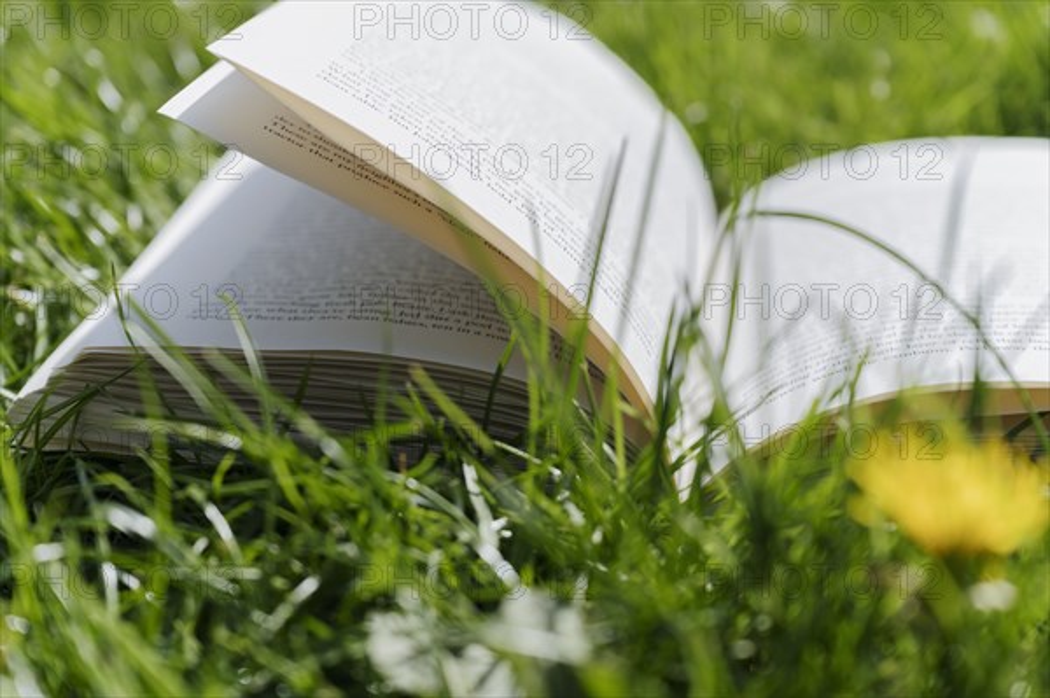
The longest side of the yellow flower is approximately 3.8 centimeters.
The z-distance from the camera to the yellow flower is 39.0 centimeters.
